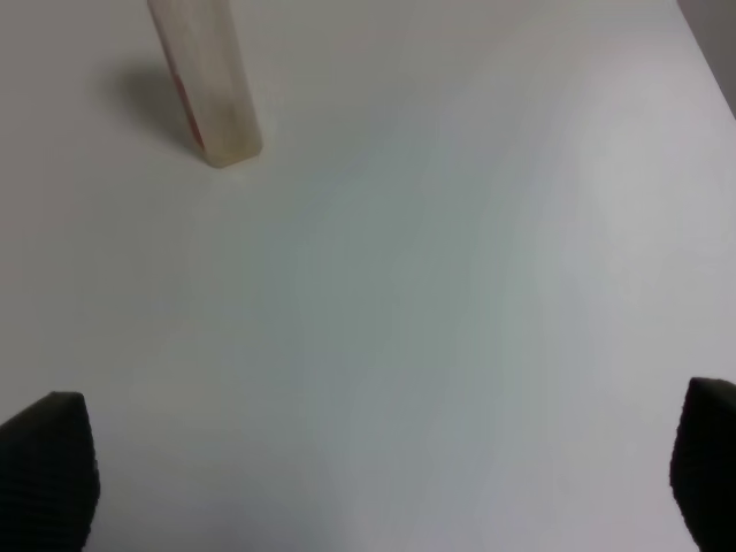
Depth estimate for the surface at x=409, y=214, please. 49.6 cm
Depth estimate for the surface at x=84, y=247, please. 48.3 cm
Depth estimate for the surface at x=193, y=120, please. 47.9 cm
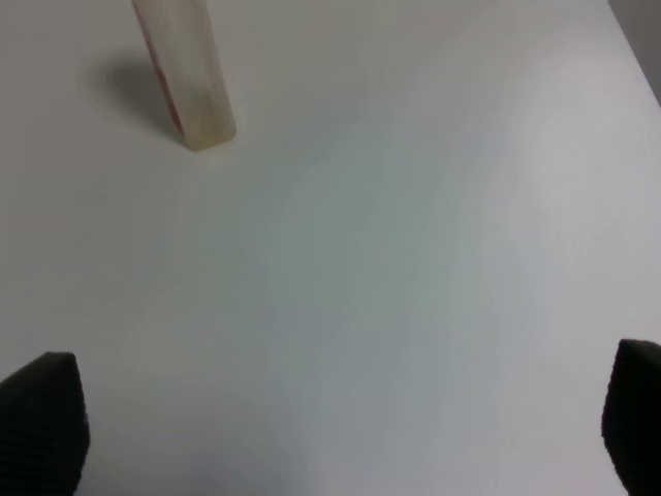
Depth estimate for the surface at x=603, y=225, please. 47.1 cm
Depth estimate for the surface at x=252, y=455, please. 37.1 cm
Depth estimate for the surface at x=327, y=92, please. 57.1 cm
